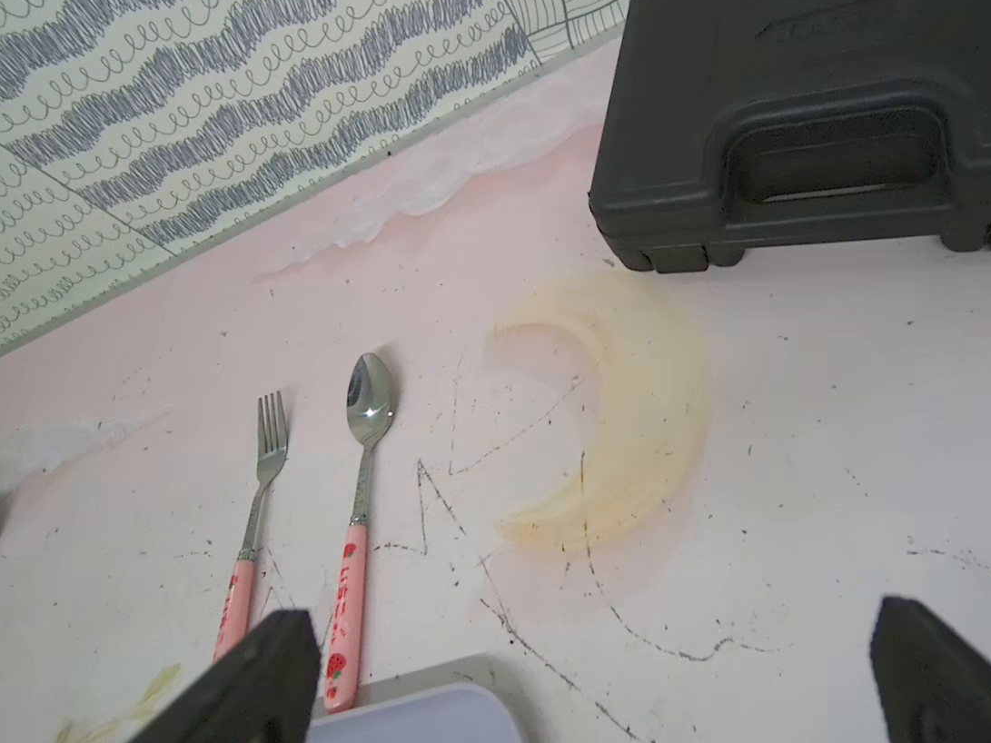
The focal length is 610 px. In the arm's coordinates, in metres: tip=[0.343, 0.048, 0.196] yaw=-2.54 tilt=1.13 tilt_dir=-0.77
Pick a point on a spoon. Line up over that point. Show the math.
Spoon: at (373, 385)
Spot straight below the gripper: (774, 716)
Error right in the picture ≈ -0.214 m
Error up in the picture ≈ 0.162 m
Picture right, in the arm's axes = (cos(yaw), sin(yaw)) = (cos(-2.54), sin(-2.54)) = (-0.824, -0.566)
Picture up, in the arm's axes = (-sin(yaw), cos(yaw)) = (0.566, -0.824)
Move = error right × picture right + error up × picture up = -0.214 × (-0.824, -0.566) + 0.162 × (0.566, -0.824) = (0.268, -0.012) m
Target = tip + move = (0.343, 0.048) + (0.268, -0.012) = (0.611, 0.036) m
Length of the move = √(0.268² + (-0.012)²) = 0.268 m
Lined up already (within 0.02 m)? 0.268 ≥ 0.02, so no
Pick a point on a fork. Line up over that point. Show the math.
Fork: at (271, 416)
Spot straight below the gripper: (774, 716)
Error right in the picture ≈ -0.310 m
Error up in the picture ≈ 0.165 m
Picture right, in the arm's axes = (cos(yaw), sin(yaw)) = (cos(-2.54), sin(-2.54)) = (-0.824, -0.566)
Picture up, in the arm's axes = (-sin(yaw), cos(yaw)) = (0.566, -0.824)
Move = error right × picture right + error up × picture up = -0.310 × (-0.824, -0.566) + 0.165 × (0.566, -0.824) = (0.349, 0.039) m
Target = tip + move = (0.343, 0.048) + (0.349, 0.039) = (0.692, 0.087) m
Length of the move = √(0.349² + 0.039²) = 0.351 m
Lined up already (within 0.02 m)? 0.351 ≥ 0.02, so no
